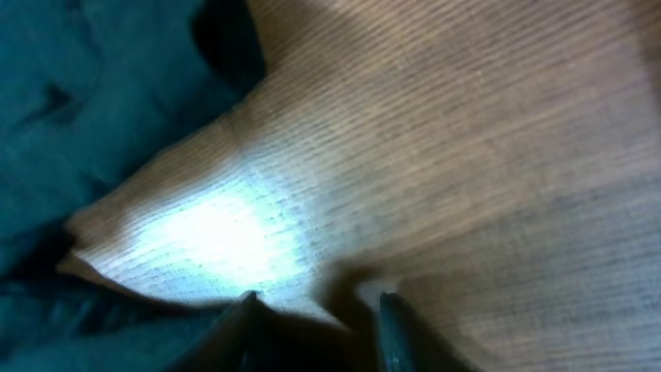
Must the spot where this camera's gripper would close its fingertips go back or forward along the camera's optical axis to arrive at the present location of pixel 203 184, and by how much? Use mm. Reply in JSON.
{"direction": "forward", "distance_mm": 32}

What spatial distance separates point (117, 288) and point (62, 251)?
3.8 centimetres

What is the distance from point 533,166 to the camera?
0.085 metres

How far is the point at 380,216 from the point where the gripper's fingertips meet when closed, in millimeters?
31

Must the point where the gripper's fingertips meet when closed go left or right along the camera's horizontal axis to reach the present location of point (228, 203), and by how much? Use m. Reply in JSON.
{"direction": "left", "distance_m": 0.036}

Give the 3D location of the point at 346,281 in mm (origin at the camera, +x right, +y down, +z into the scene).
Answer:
(6, 31, 106)

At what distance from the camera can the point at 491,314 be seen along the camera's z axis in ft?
0.295

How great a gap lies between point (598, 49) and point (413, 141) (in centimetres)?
4.8

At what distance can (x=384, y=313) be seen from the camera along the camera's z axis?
8.8cm

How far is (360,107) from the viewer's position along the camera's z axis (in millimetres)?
102

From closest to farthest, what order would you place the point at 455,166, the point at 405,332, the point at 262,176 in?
the point at 405,332 < the point at 455,166 < the point at 262,176

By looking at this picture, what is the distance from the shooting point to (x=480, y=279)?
0.297ft

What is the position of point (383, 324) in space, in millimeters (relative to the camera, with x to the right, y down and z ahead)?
(15, 37, 89)

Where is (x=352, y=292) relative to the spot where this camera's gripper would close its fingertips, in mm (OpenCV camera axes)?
(8, -1, 10)

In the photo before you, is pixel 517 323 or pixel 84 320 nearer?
pixel 517 323

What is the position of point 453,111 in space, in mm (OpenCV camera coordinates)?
(35, -20, 92)

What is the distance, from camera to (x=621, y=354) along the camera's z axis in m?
0.079

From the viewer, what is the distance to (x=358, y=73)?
102 millimetres

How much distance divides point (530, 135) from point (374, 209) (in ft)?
0.150

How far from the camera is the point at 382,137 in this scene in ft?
0.327

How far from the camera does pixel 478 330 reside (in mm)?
91

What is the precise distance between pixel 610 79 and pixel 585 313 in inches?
2.24

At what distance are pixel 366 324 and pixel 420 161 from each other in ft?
0.173

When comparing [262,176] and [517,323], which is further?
[262,176]

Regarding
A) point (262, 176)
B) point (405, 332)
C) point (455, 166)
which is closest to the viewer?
point (405, 332)

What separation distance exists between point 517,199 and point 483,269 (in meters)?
0.021

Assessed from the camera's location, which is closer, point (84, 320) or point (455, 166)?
point (455, 166)
